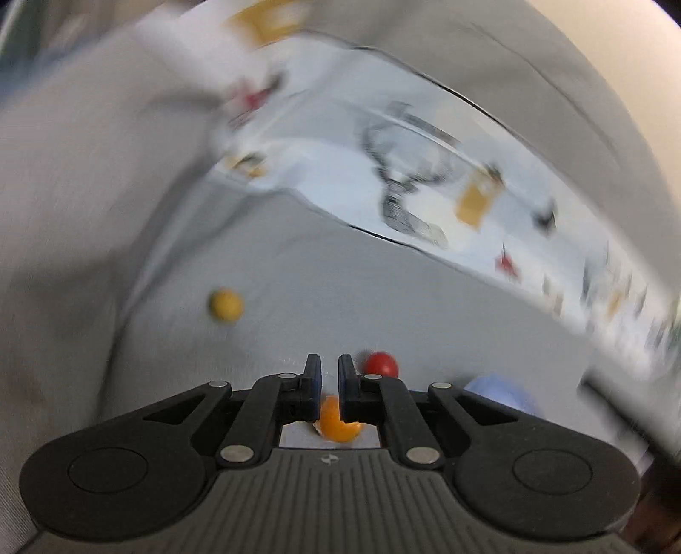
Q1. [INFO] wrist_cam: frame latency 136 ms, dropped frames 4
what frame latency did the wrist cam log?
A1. 136 ms

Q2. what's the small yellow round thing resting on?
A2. The small yellow round thing is on the grey surface.

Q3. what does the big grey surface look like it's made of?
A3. fabric

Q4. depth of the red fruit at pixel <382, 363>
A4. Roughly 0.286 m.

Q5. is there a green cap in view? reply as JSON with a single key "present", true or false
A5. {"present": false}

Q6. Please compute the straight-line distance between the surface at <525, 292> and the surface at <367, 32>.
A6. Looks like 0.518 m.

